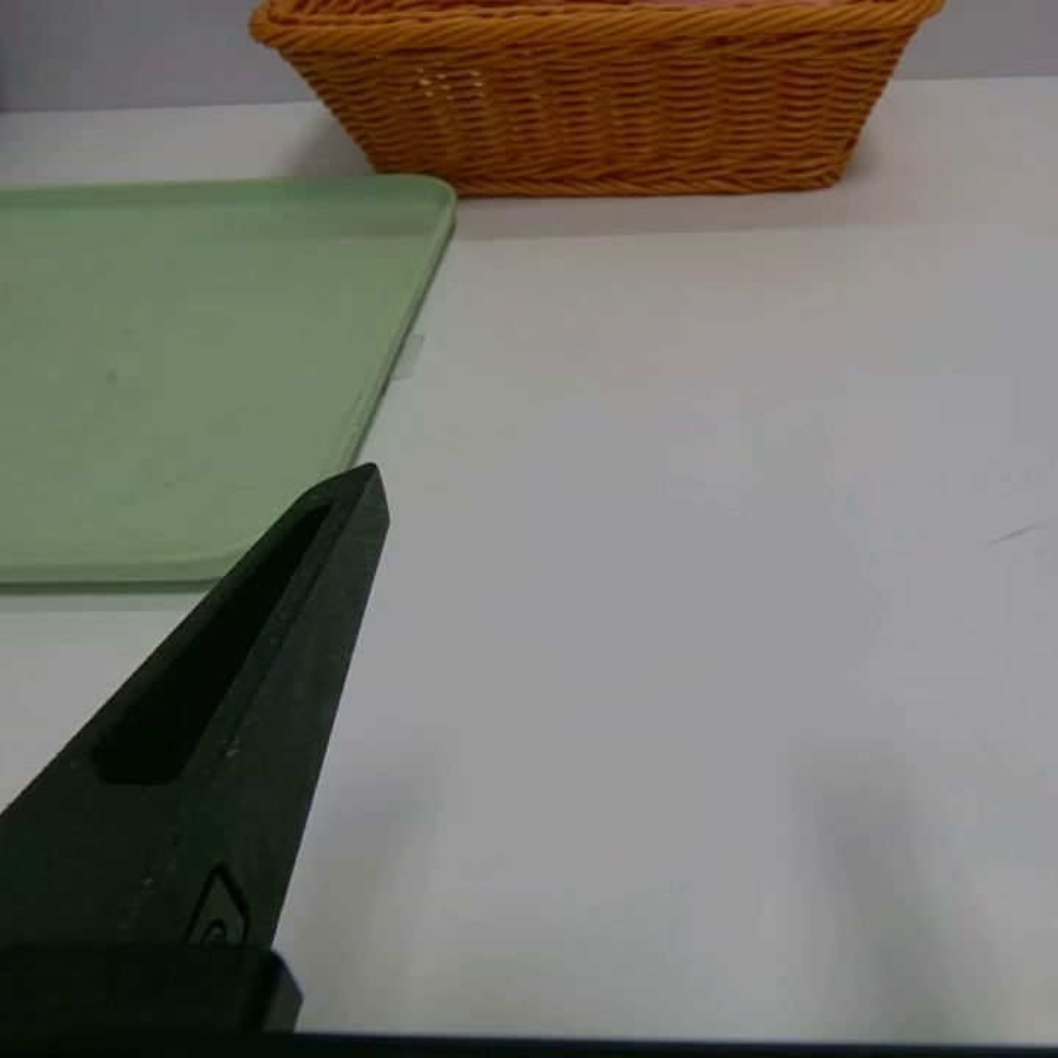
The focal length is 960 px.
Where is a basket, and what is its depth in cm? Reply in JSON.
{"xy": [517, 97], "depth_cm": 40.6}
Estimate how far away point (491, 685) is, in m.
0.23
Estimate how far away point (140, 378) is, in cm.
33.9
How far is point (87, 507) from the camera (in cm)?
28.7
